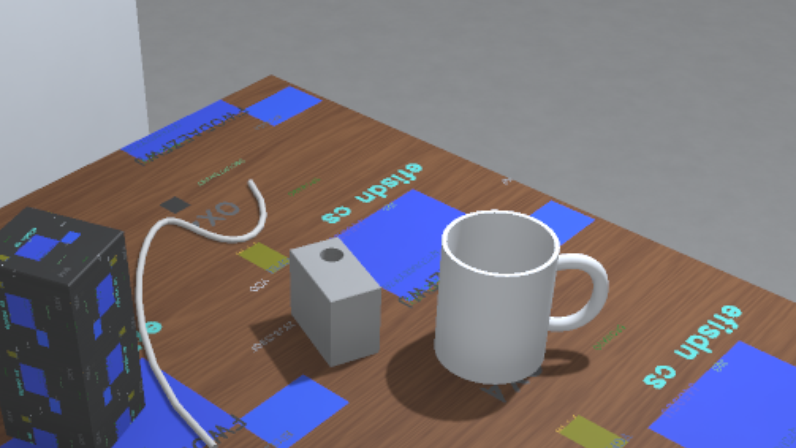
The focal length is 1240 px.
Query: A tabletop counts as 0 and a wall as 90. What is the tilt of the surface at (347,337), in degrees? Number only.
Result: 90
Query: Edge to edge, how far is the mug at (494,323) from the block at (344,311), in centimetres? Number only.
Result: 3.8
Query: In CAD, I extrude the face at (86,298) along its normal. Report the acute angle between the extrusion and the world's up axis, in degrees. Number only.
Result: 90
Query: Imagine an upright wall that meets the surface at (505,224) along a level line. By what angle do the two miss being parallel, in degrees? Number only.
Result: 0
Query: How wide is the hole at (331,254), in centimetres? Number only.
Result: 1.6
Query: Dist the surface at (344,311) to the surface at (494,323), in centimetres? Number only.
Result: 9.8
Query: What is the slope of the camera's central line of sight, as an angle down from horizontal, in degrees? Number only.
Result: 34
